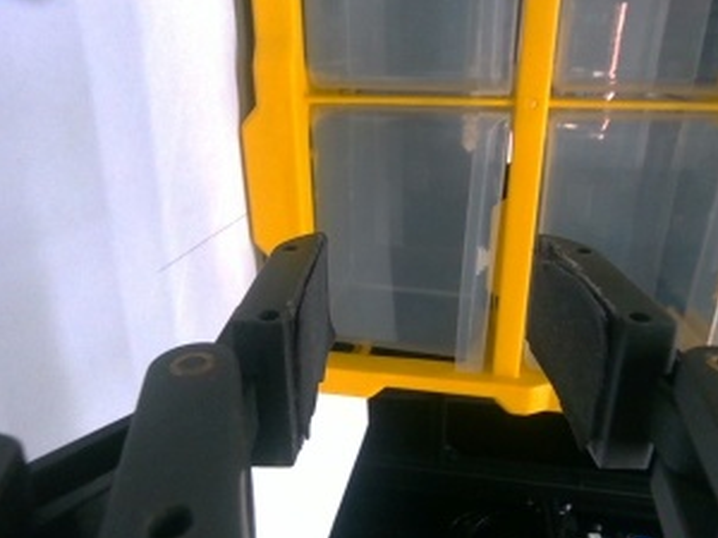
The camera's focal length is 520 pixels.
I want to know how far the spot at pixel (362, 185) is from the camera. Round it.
Roughly 22 centimetres.
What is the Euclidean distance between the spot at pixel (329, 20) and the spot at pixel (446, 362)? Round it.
Roughly 16 centimetres.
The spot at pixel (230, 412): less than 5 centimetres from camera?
No.
